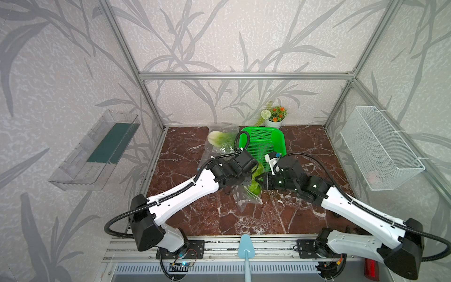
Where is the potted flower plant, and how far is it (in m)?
(273, 117), 1.101 m
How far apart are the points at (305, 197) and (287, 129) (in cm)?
74.8
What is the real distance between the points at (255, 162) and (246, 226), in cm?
40.9
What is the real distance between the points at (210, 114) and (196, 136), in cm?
17.8
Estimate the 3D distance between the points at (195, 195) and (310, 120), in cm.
105.8
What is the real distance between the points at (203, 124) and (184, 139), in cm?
18.7
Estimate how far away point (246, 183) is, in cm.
65.9
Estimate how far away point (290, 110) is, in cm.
117.8
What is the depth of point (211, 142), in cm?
108.0
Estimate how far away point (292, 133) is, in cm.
119.4
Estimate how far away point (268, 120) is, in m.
1.109
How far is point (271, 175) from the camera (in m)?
0.653
